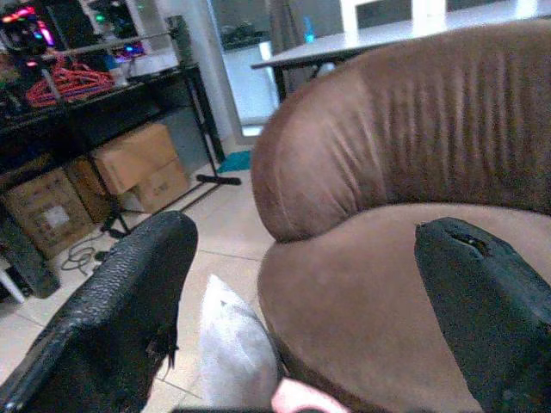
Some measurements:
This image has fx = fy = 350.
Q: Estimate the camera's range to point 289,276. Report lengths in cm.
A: 71.0 cm.
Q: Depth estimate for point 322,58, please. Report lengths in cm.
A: That's 105.4 cm.
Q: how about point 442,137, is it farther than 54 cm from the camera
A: Yes.
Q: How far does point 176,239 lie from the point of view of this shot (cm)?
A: About 8.5 cm.
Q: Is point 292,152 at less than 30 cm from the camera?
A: No.
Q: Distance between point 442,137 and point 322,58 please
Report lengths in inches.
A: About 18.1 in, straight-line.
